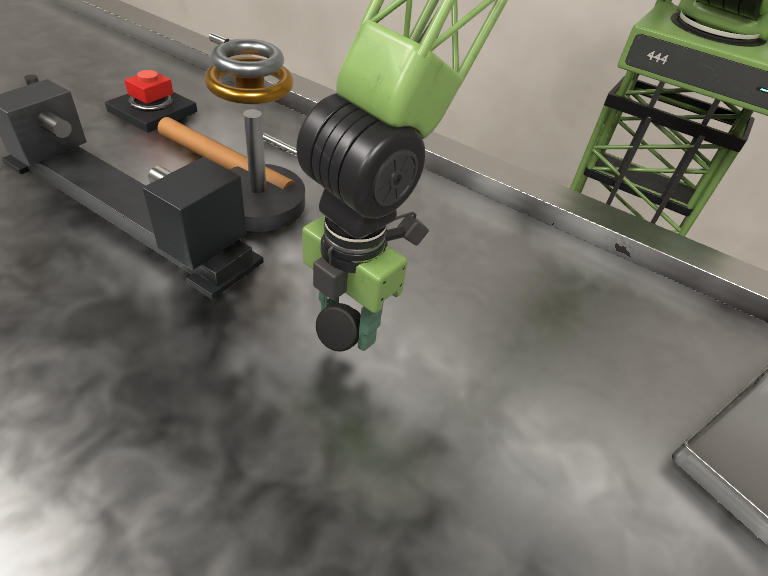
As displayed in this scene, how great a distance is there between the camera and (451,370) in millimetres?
679

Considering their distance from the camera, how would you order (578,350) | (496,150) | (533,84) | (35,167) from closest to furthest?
(578,350) < (35,167) < (533,84) < (496,150)

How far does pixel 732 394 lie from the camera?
69.7 centimetres

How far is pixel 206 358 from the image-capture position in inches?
25.78

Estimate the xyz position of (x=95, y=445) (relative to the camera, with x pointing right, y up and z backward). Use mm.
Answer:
(-303, -166, -563)

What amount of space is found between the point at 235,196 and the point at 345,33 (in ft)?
7.30

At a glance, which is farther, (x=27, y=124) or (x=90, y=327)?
(x=27, y=124)

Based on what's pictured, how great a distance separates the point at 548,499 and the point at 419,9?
7.507 ft

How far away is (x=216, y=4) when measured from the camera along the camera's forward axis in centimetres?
300.8

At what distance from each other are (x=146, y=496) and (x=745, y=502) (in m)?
0.61

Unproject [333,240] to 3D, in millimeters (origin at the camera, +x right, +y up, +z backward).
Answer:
(-49, 47, -524)

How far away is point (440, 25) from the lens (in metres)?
0.41

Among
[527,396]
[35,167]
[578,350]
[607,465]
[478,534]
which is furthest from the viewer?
[35,167]

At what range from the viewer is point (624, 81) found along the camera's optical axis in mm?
1242

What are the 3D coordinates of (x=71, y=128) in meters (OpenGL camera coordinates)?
(-0.503, 0.257, -0.862)

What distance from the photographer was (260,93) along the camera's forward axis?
0.70 m

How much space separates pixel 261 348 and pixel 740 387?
62.8 cm

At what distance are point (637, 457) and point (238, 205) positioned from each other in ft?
1.93

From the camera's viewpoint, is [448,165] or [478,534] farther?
[448,165]

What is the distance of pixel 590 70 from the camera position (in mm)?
2084

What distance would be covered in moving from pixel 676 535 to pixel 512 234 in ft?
1.61

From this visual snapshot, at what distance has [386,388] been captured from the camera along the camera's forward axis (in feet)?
2.13

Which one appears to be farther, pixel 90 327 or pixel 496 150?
pixel 496 150
